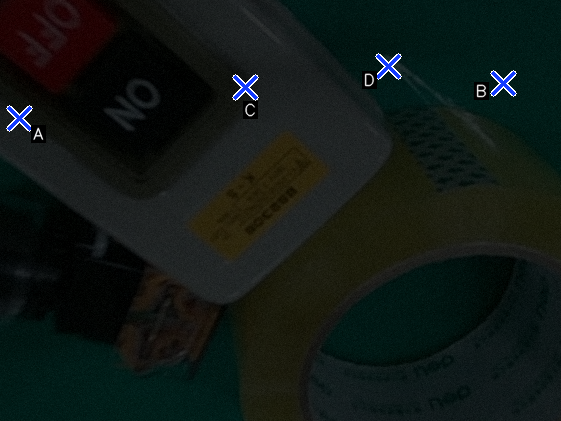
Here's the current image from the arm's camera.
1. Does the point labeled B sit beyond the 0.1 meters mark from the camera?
Yes
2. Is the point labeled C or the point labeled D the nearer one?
point labeled C
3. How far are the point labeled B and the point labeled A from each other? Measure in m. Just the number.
0.133
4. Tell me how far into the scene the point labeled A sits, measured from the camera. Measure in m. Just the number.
0.136
